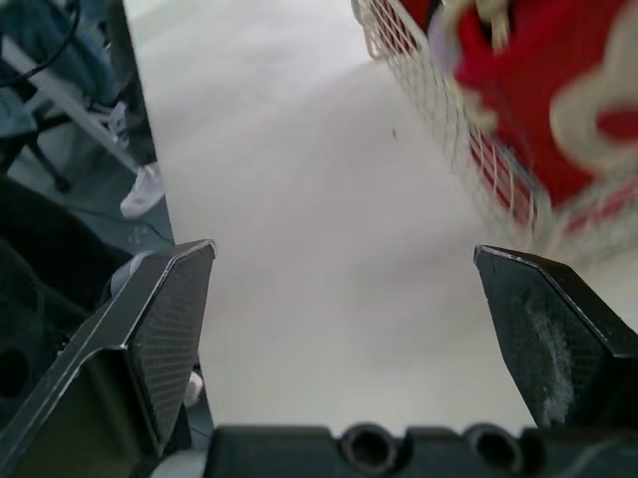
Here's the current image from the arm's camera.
Compare the point at (314,19) with the point at (97,417): which one is closer to the camera? Format: JSON

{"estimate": "point at (97,417)"}

how far away is the point at (292,56) from the camera in this shot
[centimetres] Format: JSON

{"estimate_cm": 37.5}

Is the point at (544,366) out past 10cm from the camera? Format: JSON

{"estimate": false}

Camera-to-point at (205,225) range in centimetres? Format: JSON

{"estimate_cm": 31.1}

Calculate the distance from the point at (549,322) to the point at (205,225). [centimetres] Format: JSON

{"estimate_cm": 27.6}

